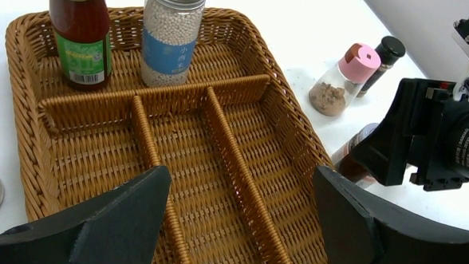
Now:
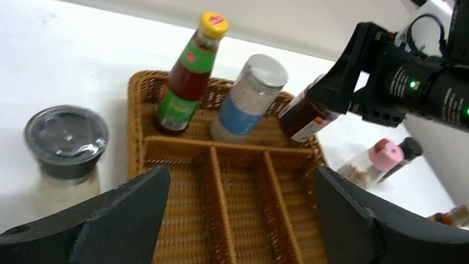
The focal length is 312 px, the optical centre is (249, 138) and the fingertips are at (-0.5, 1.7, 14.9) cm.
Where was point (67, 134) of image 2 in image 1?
out of view
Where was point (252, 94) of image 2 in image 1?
[166, 17]
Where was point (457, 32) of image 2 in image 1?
out of view
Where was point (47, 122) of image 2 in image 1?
out of view
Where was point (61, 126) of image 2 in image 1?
out of view
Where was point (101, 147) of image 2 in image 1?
out of view
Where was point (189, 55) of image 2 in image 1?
out of view
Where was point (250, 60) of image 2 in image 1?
out of view
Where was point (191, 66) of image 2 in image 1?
out of view
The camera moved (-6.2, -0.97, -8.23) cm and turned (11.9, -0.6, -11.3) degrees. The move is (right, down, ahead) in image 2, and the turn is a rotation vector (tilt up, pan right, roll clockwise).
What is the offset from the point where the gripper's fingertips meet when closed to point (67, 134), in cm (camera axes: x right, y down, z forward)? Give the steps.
Match in image 1: out of view, so can't triangulate
Depth by eye ≈ 26.2 cm
Right of the camera = (x − centre x) × depth / focal length = (67 − 249) × 26.2 / 312 = -15.3 cm
Down from the camera = (y − centre y) × depth / focal length = (134 − 138) × 26.2 / 312 = -0.3 cm
Offset = (right, down, depth) − fingertips = (-15.3, -0.3, 26.2) − (-0.5, 1.7, 14.9) = (-14.8, -2.0, 11.3) cm
If I closed now, would that point be between the fingertips? no
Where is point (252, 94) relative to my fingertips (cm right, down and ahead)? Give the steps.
Match in image 1: (166, 17)
Lens distortion: small
With the camera's turn undone = (166, 17) rotated by (-11.9, 0.6, 11.3) degrees = (192, 74)
Parallax in x = 192 − 252 = -60 px
Pixels from centre = 192 − 249 = -57 px
Depth = (focal length × move right − pixels from centre × move ahead) / parallax = (312 × (-6.2) − (-57) × (-8.23)) / (-60) = (-1934.4 − 469.11) / (-60) = -2403.51 / (-60) = 40.1 cm
Right of the camera = (x − centre x) × depth / focal length = (252 − 249) × 40.1 / 312 = 0.4 cm
Down from the camera = (y − centre y) × depth / focal length = (94 − 138) × 40.1 / 312 = -5.7 cm
Offset = (right, down, depth) − fingertips = (0.4, -5.7, 40.1) − (-0.5, 1.7, 14.9) = (0.9, -7.4, 25.2) cm
If I closed now, would that point be between the fingertips? no
